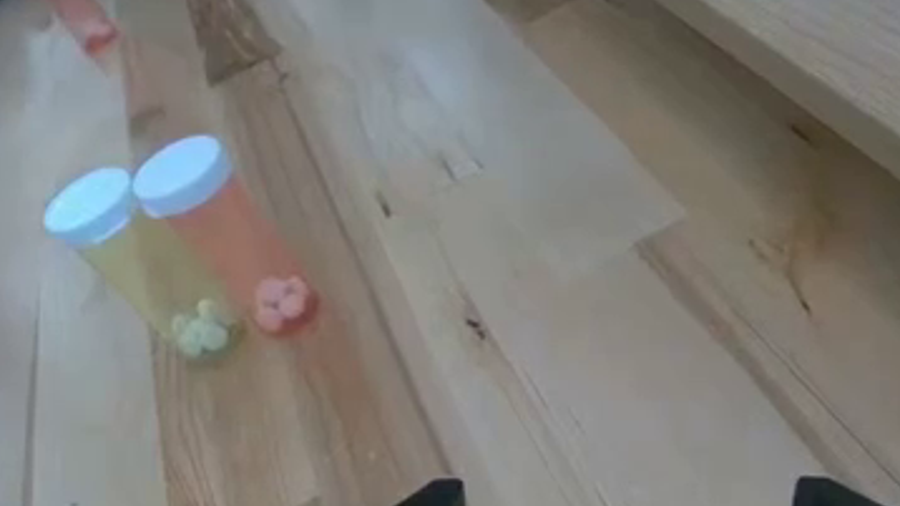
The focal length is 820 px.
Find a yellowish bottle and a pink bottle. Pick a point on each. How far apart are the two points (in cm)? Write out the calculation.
Yellowish bottle: pixel (137, 255), depth ≈ 23.8 cm
Pink bottle: pixel (192, 195), depth ≈ 22.0 cm
Offset in the image plane ≈ 2.8 cm
Depth offset = 23.8 - 22.0 = 1.8 cm
Straight-line distance = √(offset in the image plane² + depth offset²) = √(2.8² + 1.8²) = 3.3 cm
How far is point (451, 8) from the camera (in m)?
0.38
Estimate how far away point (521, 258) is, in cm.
25.8
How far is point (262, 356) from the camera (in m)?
0.26
